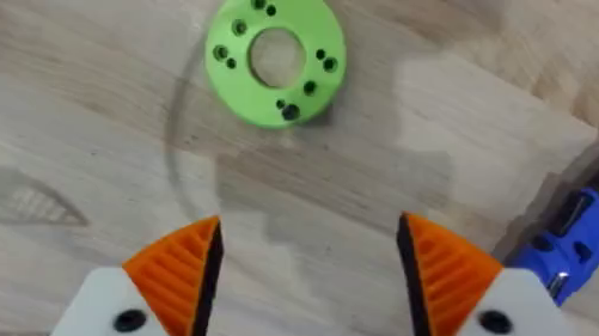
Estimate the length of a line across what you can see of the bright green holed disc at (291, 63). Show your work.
Actual size ≈ 8.9 cm
Endpoints: (206, 63), (346, 63)
Size in the image = 346 - 206 = 140 px
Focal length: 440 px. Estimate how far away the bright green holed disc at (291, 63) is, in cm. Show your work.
Distance = focal length * actual size / size in the image = 440 * 8.9 / 140 = 28.0 cm
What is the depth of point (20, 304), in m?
0.352
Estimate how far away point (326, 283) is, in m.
0.357
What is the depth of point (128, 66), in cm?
29.2
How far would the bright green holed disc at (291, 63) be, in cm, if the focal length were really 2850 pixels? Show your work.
Distance = focal length * actual size / size in the image = 2850 * 8.9 / 140 = 181.2 cm
